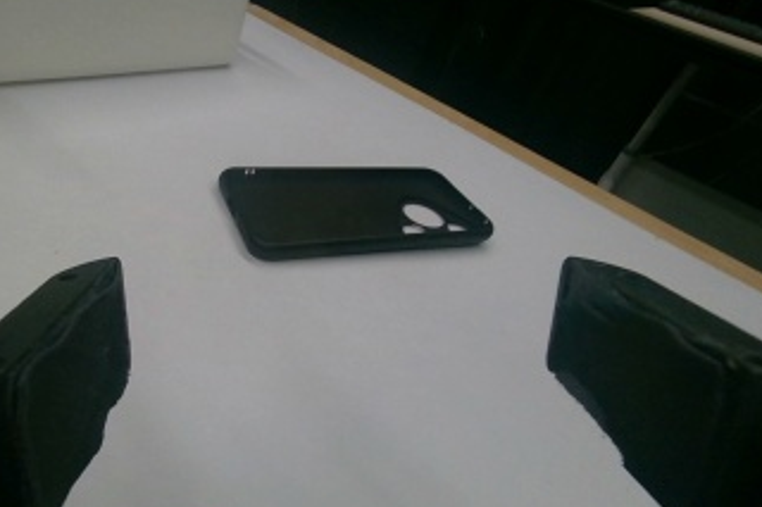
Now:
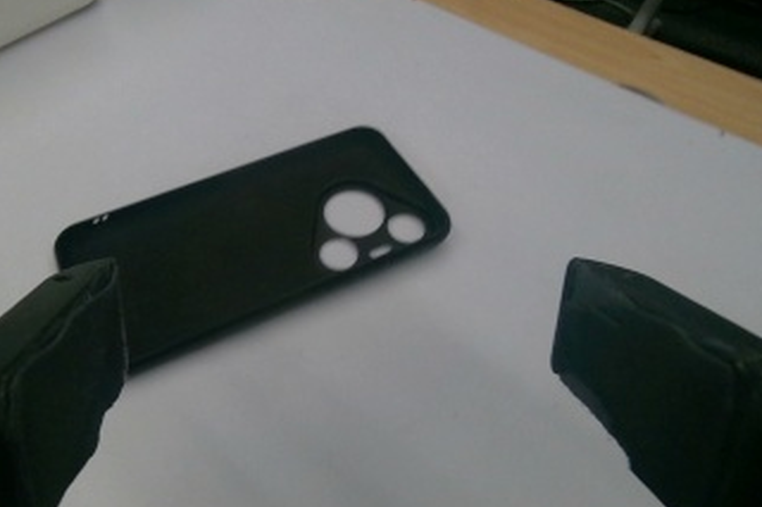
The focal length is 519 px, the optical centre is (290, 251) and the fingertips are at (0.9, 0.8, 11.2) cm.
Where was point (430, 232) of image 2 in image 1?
[477, 231]
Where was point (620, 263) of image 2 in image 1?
[612, 263]
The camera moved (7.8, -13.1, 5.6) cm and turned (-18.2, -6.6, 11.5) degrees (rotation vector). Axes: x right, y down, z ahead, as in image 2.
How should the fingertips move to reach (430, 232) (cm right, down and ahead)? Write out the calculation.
In image 1: (477, 231)
Lens distortion: small
Without the rotation = (477, 231) rotated by (18.2, 6.6, -11.5) degrees = (540, 3)
Parallax in y = 3 − 232 = -229 px
Pixels from centre = 3 − 251 = -248 px
Depth = (focal length × move down − pixels from centre × move ahead) / parallax = (519 × (-13.1) − (-248) × 5.6) / (-229) = (-6798.9 − (-1388.8)) / (-229) = -5410.1 / (-229) = 23.6 cm
Right of the camera = (x − centre x) × depth / focal length = (430 − 290) × 23.6 / 519 = 6.4 cm
Down from the camera = (y − centre y) × depth / focal length = (232 − 251) × 23.6 / 519 = -0.9 cm
From the fingertips = (right, down, depth) − fingertips = (6.4, -0.9, 23.6) − (0.9, 0.8, 11.2) = (5.5, -1.7, 12.4) cm
Between the fingers? no
